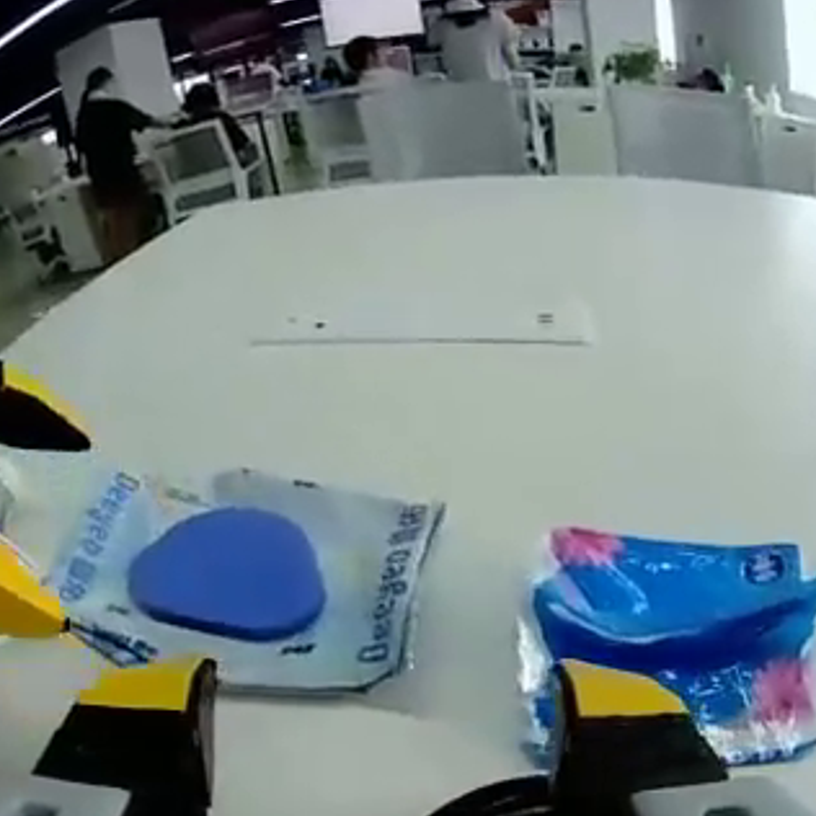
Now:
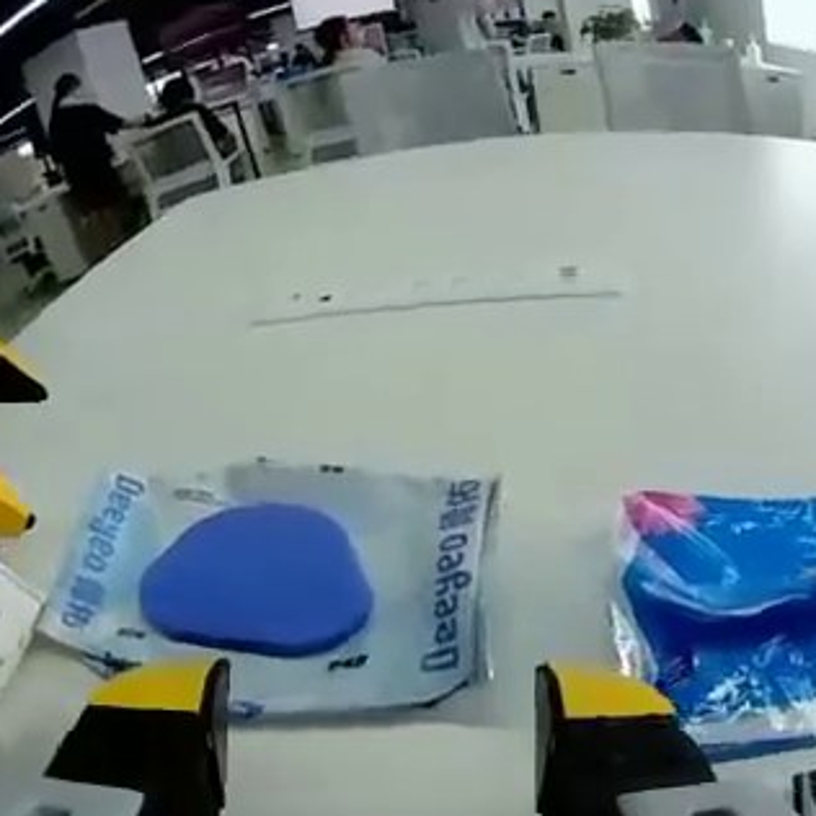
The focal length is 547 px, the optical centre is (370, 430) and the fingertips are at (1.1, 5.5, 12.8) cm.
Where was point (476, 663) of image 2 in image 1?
[401, 658]
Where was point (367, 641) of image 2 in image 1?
[316, 633]
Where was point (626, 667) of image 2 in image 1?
[528, 675]
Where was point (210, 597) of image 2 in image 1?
[189, 585]
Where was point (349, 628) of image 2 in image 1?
[303, 621]
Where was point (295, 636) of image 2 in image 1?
[256, 622]
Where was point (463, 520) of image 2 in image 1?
[409, 538]
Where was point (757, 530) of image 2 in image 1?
[675, 571]
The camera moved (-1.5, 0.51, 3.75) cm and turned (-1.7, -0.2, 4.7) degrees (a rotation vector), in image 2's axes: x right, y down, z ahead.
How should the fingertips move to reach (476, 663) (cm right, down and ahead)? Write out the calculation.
Match in image 1: (401, 658)
Lens distortion: too large to triangulate
Estimated depth: about 16.3 cm
Right of the camera: about 3.4 cm
Down from the camera: about 7.6 cm
From the fingertips = (right, down, depth) - fingertips = (3.4, 7.6, 16.3) - (1.1, 5.5, 12.8) = (2.3, 2.1, 3.5) cm
Is that point where the fingertips would close? no
